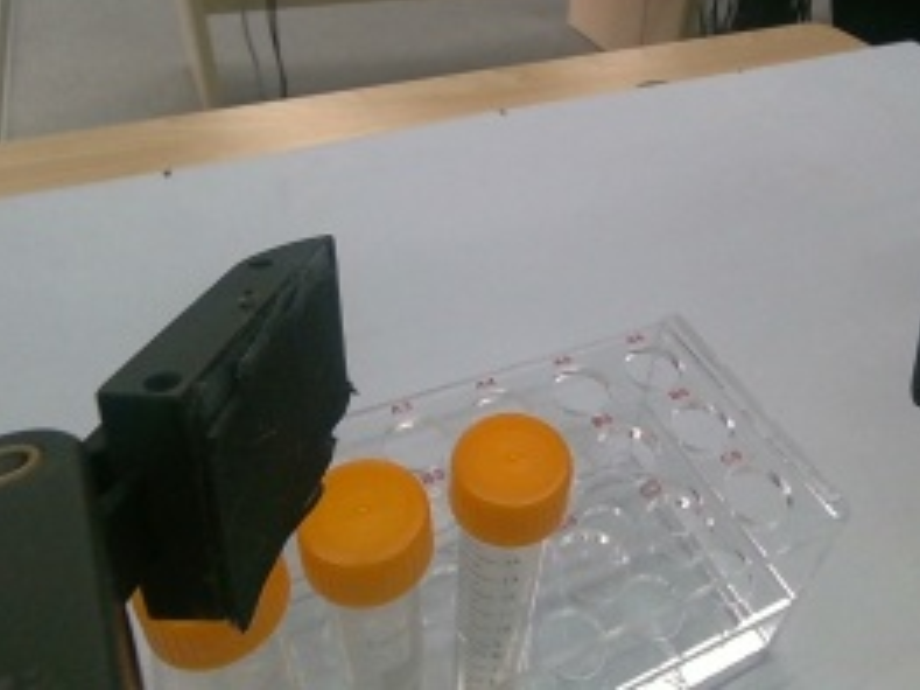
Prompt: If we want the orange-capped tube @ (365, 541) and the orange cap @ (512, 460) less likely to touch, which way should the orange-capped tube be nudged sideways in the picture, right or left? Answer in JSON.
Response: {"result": "left"}

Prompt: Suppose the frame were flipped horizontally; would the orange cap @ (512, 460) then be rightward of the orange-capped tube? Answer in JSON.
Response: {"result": "no"}

